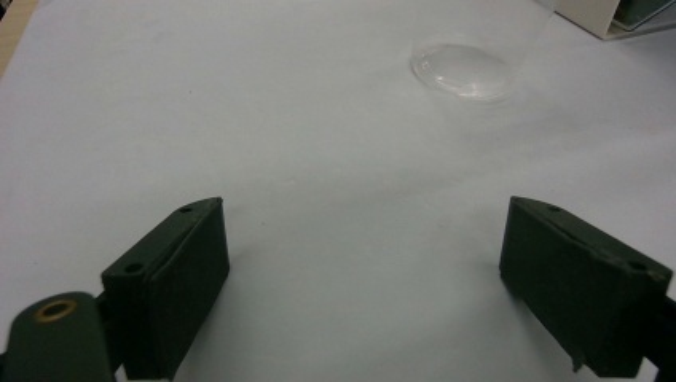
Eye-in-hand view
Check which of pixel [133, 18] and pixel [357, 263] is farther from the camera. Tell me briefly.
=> Looks like pixel [133, 18].
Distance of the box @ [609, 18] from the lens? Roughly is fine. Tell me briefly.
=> Close to 18 cm.
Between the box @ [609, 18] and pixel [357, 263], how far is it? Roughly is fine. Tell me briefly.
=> Best guess: 19 cm.
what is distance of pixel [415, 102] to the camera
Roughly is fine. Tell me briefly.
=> Roughly 15 cm.
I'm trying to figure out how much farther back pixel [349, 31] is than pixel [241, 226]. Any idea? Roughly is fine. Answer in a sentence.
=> Pixel [349, 31] is 8 cm farther back.
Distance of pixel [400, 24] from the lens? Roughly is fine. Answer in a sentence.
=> It's 20 cm away.
